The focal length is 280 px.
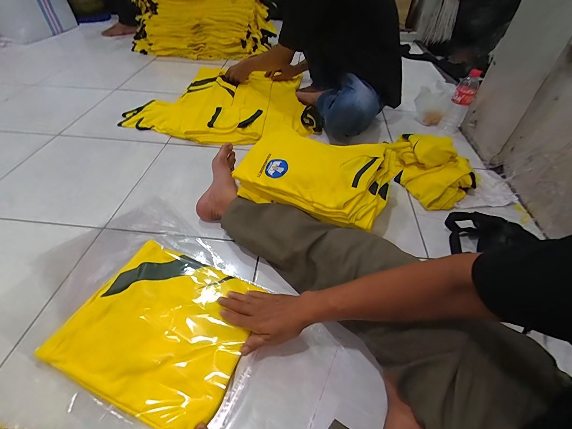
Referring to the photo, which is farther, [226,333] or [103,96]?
[103,96]

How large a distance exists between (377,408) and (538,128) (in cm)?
92.3

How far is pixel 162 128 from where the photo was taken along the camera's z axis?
1.071m

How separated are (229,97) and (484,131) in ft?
3.442

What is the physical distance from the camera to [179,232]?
71.1 centimetres

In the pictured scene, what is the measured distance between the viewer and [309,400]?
0.463 m

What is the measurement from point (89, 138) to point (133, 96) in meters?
0.348

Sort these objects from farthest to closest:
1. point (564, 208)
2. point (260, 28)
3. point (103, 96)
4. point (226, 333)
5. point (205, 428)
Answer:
point (260, 28), point (103, 96), point (564, 208), point (226, 333), point (205, 428)

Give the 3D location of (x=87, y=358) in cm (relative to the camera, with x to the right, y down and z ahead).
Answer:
(-34.1, 24.8, 48.4)

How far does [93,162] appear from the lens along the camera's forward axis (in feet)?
3.065

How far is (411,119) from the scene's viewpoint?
125.6 centimetres

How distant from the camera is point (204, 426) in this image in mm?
431

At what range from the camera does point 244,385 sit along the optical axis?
1.557 feet

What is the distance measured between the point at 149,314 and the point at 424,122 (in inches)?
46.76

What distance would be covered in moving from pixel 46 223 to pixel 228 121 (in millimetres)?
663

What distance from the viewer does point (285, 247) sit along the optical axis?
1.893ft

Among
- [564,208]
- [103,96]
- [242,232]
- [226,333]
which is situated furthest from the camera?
[103,96]

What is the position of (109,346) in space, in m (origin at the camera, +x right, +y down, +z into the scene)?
(-0.312, 0.234, 0.498)

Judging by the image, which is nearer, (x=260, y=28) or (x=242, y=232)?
(x=242, y=232)

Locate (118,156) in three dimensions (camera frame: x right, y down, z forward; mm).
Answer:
(-571, -198, 961)

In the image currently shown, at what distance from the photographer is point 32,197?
802 mm

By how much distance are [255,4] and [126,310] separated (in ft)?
5.874

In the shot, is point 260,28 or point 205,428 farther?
point 260,28
